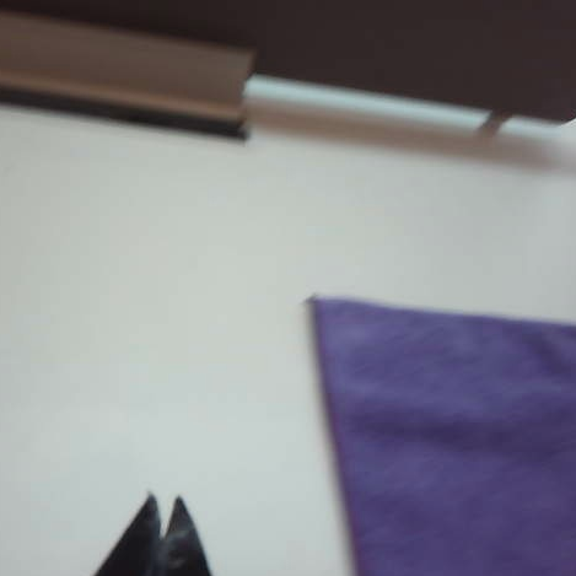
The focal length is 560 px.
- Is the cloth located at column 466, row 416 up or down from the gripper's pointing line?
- down
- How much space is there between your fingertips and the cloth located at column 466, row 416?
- about 23.4 centimeters
